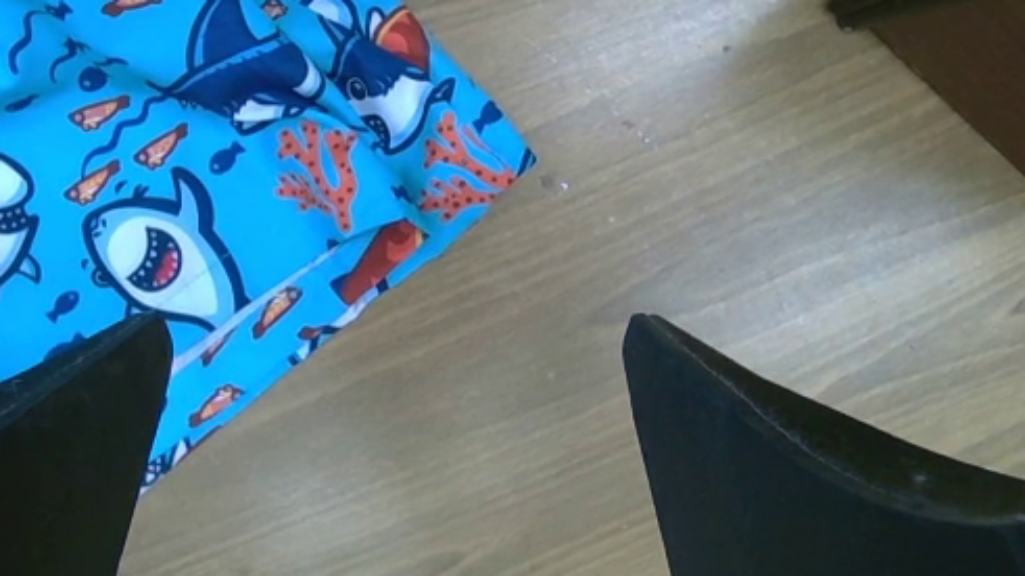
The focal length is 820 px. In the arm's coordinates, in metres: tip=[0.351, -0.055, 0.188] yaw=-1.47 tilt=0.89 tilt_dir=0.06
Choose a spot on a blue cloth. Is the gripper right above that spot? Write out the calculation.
Blue cloth: pixel (7, 97)
Where the gripper would land: (390, 286)
Error right in the picture ≈ -0.137 m
Error up in the picture ≈ 0.069 m
Picture right, in the arm's axes = (cos(yaw), sin(yaw)) = (cos(-1.47), sin(-1.47)) = (0.101, -0.995)
Picture up, in the arm's axes = (-sin(yaw), cos(yaw)) = (0.995, 0.101)
Move = error right × picture right + error up × picture up = -0.137 × (0.101, -0.995) + 0.069 × (0.995, 0.101) = (0.055, 0.143) m
Target = tip + move = (0.351, -0.055) + (0.055, 0.143) = (0.406, 0.088) m
Length of the move = √(0.055² + 0.143²) = 0.153 m
Lined up (within 0.02 m)? 0.153 ≥ 0.02, so no
